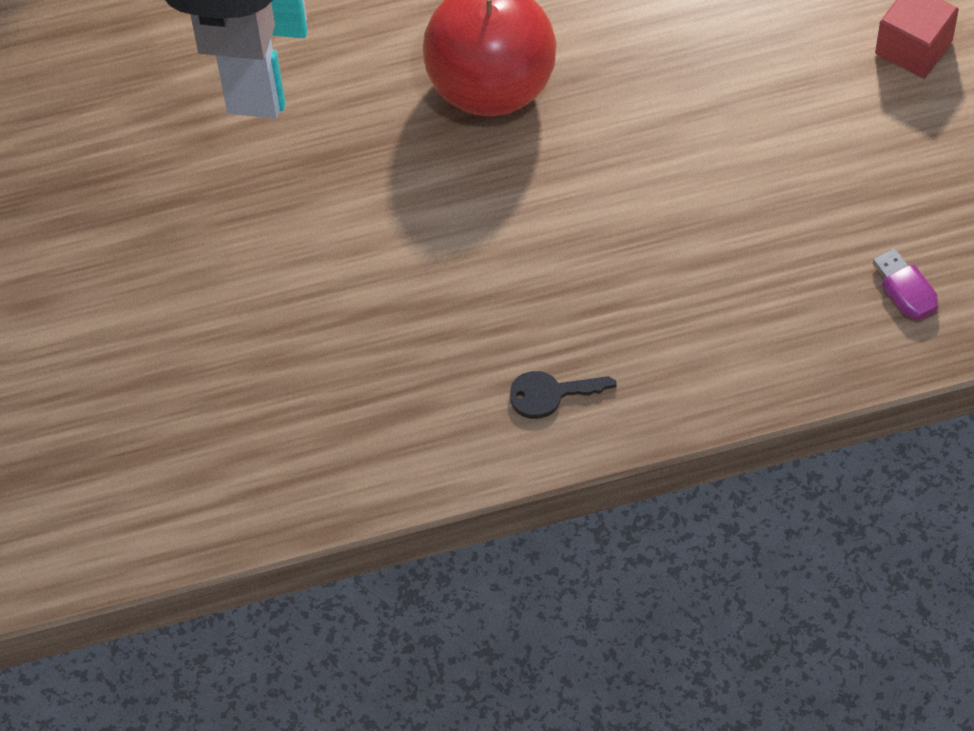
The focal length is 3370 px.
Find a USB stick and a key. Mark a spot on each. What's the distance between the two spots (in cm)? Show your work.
USB stick: pixel (906, 286), depth ≈ 153.5 cm
Key: pixel (550, 392), depth ≈ 151.3 cm
Difference in the image plane ≈ 17.0 cm
Depth difference = 153.5 - 151.3 = 2.2 cm
Total distance = sqrt(difference in the image plane^2 + depth difference^2) = sqrt(17.0^2 + 2.2^2) = 17.1 cm
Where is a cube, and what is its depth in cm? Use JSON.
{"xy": [916, 33], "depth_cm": 158.5}
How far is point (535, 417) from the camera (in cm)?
150.9
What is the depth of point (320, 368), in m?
1.524
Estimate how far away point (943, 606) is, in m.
2.507
